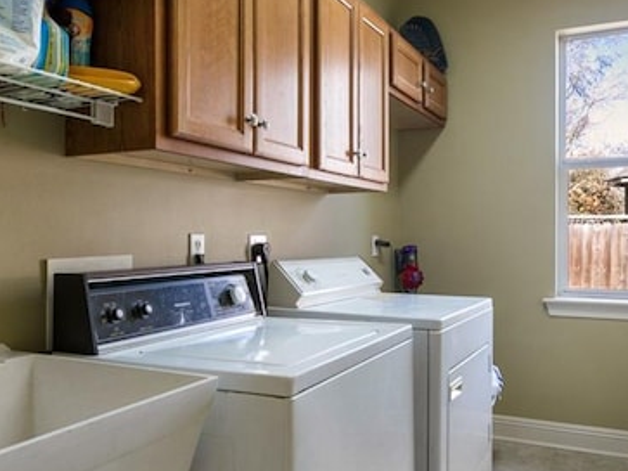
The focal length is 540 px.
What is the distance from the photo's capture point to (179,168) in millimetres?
1796

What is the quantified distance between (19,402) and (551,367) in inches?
104

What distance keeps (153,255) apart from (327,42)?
3.24 feet

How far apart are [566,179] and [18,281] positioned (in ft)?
8.96

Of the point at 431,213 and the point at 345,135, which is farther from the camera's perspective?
the point at 431,213

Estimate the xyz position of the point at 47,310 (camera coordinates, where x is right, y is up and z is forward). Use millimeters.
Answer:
(-639, -185, 1419)

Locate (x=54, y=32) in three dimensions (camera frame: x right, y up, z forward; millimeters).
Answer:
(-539, 429, 1243)

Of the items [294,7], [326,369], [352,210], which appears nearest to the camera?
[326,369]

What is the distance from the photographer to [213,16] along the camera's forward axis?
148 centimetres

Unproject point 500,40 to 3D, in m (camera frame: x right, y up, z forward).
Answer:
(1.10, 1.14, 3.10)

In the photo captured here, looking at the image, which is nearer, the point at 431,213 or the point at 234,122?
the point at 234,122

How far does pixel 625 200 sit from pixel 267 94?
222cm

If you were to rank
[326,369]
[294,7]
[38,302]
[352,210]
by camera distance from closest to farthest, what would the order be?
1. [326,369]
2. [38,302]
3. [294,7]
4. [352,210]

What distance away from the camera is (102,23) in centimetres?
142

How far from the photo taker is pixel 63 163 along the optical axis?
4.88 ft

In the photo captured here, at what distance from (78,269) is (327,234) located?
4.38ft

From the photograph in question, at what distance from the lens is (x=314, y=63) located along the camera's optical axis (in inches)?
76.8

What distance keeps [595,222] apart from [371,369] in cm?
217

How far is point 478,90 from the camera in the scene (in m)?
3.17

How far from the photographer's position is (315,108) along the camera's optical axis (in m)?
1.95

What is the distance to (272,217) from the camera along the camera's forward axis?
2.27m

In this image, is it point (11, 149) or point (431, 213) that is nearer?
point (11, 149)

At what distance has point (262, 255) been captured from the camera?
2.15m
